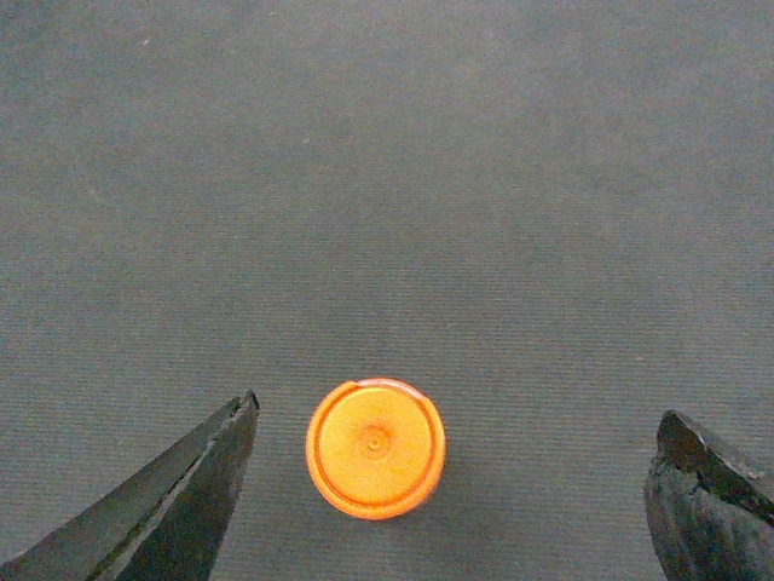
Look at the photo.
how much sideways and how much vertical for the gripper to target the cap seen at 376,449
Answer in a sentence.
The end effector points straight at the cap seen at 376,449 after shifting 16mm to the left and 56mm down.
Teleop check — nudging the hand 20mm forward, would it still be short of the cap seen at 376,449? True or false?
true
